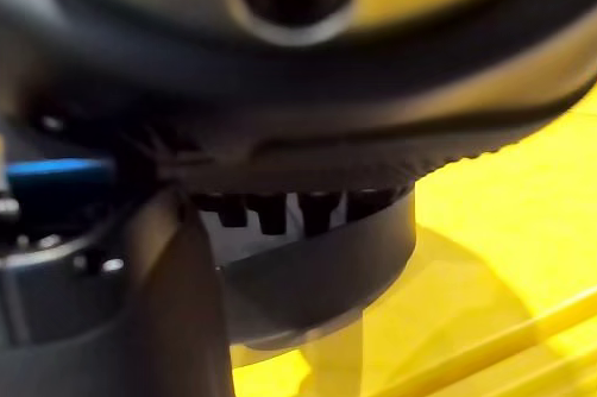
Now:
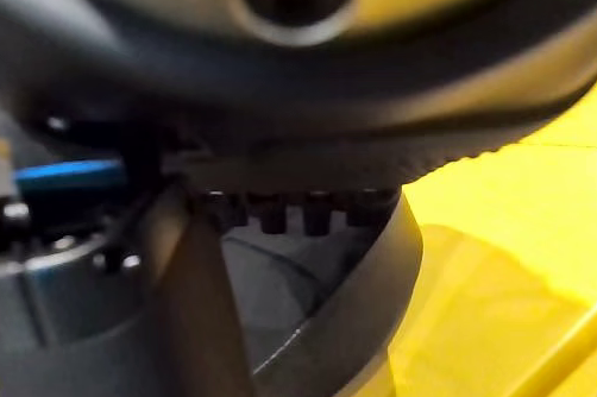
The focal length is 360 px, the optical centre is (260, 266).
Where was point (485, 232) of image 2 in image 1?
[547, 194]
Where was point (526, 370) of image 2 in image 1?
[558, 306]
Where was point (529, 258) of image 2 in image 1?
[587, 219]
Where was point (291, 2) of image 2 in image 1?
on the gripper
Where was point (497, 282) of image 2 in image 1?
[548, 235]
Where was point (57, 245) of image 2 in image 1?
on the gripper
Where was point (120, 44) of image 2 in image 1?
moved
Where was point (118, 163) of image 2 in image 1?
on the gripper
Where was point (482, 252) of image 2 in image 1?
[538, 209]
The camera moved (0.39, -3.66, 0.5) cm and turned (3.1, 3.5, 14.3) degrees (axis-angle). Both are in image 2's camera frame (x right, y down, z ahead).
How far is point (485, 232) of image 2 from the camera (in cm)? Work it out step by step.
Match in image 1: (547, 194)
Lens distortion: small
Without the rotation = (547, 194) rotated by (-3.1, -3.5, -14.3) degrees = (487, 155)
Parallax in y = 155 - 232 = -77 px
Pixels from centre = 155 - 266 = -111 px
Depth = (focal length * move down - pixels from centre * move ahead) / parallax = (360 * (-3.66) - (-111) * 0.5) / (-77) = (-1317.6 - (-55.5)) / (-77) = -1262.1 / (-77) = 16.4 cm
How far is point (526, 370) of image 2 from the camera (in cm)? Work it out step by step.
Match in image 1: (558, 306)
Lens distortion: small
Without the rotation = (558, 306) rotated by (-3.1, -3.5, -14.3) degrees = (526, 254)
Parallax in y = 254 - 370 = -116 px
Pixels from centre = 254 - 266 = -12 px
Depth = (focal length * move down - pixels from centre * move ahead) / parallax = (360 * (-3.66) - (-12) * 0.5) / (-116) = (-1317.6 - (-6)) / (-116) = -1311.6 / (-116) = 11.3 cm
